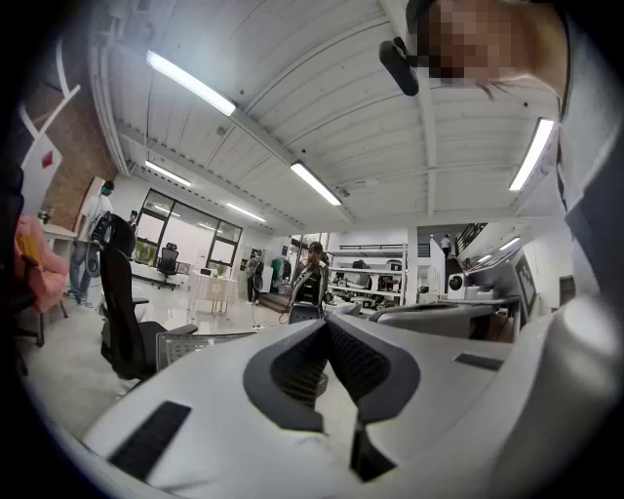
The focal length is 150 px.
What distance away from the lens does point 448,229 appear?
5.115 m

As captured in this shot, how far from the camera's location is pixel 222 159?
213.7cm

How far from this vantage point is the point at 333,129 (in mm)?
1503

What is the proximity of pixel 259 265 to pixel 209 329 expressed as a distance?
277.3cm

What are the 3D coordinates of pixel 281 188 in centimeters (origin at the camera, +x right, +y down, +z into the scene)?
(-84.9, -120.0, 297.4)

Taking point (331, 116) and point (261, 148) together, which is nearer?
point (331, 116)

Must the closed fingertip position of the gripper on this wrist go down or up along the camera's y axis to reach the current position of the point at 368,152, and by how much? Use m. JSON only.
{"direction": "up", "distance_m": 1.311}

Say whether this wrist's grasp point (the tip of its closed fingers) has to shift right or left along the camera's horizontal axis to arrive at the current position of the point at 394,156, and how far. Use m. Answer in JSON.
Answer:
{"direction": "right", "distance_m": 0.998}

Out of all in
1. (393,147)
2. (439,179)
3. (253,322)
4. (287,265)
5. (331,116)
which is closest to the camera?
(331,116)

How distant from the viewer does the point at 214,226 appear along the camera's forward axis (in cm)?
407.4

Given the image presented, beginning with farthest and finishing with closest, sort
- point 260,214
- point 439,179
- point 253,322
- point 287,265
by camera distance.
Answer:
point 287,265, point 260,214, point 253,322, point 439,179

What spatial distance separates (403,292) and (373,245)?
12.341ft

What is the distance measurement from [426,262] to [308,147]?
7.154 meters

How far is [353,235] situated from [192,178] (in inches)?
235.00

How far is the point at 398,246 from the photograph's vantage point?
213.60 inches

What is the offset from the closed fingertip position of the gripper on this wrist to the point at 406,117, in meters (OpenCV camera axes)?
(0.903, -1.423, 1.039)

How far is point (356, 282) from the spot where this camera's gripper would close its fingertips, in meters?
3.142

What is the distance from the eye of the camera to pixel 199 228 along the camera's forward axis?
370.9 cm

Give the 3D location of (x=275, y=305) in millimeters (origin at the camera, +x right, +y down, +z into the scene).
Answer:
(-1235, 1656, 3725)

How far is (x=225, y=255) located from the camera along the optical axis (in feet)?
14.024

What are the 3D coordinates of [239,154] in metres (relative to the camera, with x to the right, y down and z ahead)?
(-1.357, -1.501, 2.039)

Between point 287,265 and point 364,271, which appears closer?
point 364,271

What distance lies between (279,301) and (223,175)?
3.373 meters

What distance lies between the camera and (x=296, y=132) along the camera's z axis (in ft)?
5.235

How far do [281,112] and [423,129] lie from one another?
163.8 cm

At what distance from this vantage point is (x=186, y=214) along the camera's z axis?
3425 millimetres
